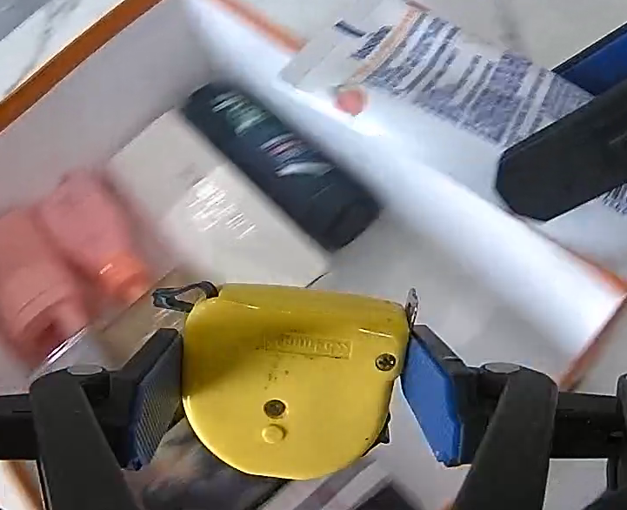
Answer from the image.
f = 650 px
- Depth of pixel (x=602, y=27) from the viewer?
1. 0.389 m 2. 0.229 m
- 1. 0.389 m
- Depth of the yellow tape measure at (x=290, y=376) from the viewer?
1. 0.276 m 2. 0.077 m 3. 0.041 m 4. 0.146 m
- 4. 0.146 m
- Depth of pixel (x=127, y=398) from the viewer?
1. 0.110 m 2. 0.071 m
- 1. 0.110 m
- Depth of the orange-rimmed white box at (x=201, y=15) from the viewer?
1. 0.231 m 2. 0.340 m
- 2. 0.340 m
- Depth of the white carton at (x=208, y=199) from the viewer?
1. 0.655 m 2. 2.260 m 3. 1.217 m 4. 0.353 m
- 4. 0.353 m
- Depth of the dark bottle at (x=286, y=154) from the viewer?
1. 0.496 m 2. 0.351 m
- 2. 0.351 m
